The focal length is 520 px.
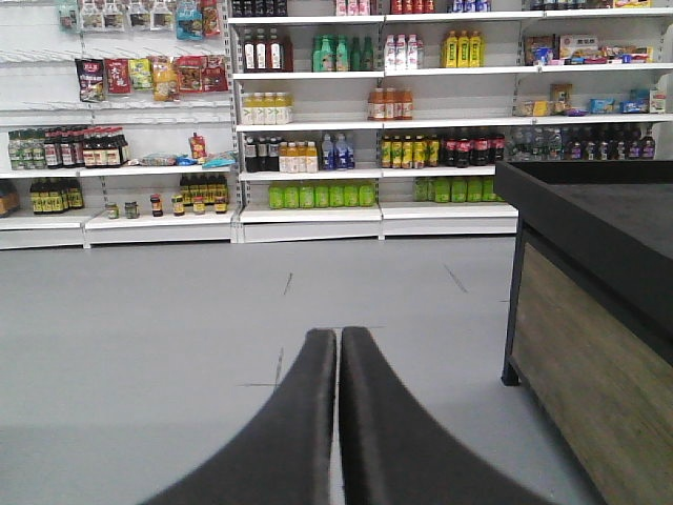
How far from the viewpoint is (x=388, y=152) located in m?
3.294

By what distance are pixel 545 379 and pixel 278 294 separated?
1.369 m

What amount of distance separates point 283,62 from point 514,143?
5.204 feet

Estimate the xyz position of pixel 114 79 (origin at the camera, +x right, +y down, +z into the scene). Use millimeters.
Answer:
(-1381, -989, 3306)

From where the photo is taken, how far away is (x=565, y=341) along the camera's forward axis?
1322mm

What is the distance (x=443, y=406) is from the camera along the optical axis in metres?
1.650

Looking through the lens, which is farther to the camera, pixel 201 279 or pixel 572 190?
pixel 201 279

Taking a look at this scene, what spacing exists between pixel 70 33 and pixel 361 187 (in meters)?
2.026

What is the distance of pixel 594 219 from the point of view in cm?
103.2

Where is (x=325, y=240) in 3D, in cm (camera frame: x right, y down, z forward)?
(-5.4, 2.5, 328.8)

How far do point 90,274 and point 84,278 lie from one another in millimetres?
52

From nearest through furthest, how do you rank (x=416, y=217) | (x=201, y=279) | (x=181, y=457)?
(x=181, y=457) < (x=201, y=279) < (x=416, y=217)

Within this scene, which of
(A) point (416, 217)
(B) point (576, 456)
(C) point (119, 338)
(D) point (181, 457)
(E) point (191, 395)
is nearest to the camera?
(B) point (576, 456)

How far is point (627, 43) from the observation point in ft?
10.844

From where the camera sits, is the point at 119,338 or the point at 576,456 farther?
the point at 119,338

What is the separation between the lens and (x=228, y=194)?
350.5cm

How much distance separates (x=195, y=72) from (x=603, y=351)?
291.7cm

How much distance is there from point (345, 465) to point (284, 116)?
124.95 inches

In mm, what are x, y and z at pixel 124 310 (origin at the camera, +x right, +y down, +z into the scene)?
(-950, 338, 2384)

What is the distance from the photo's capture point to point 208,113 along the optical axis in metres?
3.430

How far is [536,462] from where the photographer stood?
141.6 cm

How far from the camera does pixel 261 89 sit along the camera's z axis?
3.362m

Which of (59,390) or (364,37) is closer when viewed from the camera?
(59,390)
